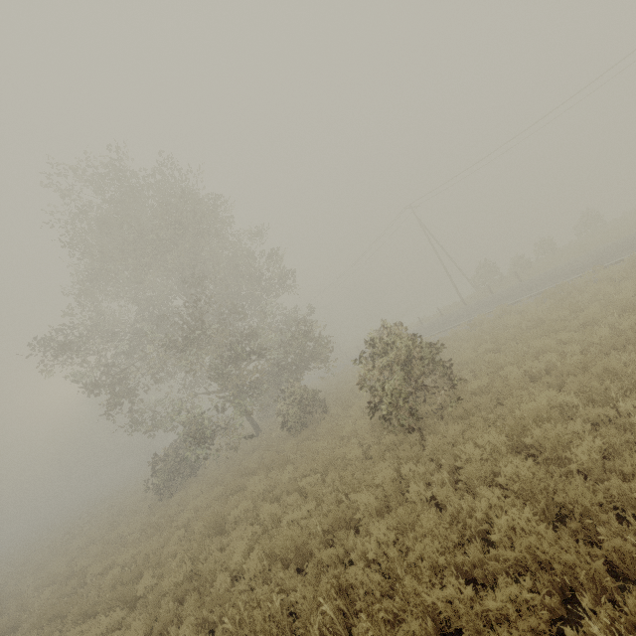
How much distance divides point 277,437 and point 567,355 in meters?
13.6

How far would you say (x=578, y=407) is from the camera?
6.47m

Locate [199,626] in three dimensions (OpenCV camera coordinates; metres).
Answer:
(-2.32, 6.03, 6.21)

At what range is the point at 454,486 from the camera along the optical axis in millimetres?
6426

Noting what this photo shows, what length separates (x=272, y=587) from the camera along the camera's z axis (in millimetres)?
6121

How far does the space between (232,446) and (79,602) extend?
7.21 m

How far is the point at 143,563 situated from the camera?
416 inches

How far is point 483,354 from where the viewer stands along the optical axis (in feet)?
40.1

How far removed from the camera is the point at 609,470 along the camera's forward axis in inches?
184

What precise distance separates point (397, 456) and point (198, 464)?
17.5 metres

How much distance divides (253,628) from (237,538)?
3.86 meters

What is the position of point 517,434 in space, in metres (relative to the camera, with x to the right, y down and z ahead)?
(4.11, 2.41, 6.56)

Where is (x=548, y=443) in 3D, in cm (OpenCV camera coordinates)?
(377, 206, 521)

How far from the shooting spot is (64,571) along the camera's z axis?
530 inches

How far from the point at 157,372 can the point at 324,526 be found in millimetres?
17400

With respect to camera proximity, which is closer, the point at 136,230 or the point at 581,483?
the point at 581,483

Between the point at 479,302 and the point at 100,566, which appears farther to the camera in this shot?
the point at 479,302

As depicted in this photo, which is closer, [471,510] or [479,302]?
[471,510]

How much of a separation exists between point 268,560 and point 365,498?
8.78 feet

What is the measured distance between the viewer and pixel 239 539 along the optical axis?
8430 millimetres

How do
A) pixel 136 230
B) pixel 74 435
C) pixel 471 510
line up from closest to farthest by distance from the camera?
pixel 471 510 < pixel 136 230 < pixel 74 435

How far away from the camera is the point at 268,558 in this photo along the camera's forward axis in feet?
22.7

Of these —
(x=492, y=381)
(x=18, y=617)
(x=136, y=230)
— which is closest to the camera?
(x=492, y=381)
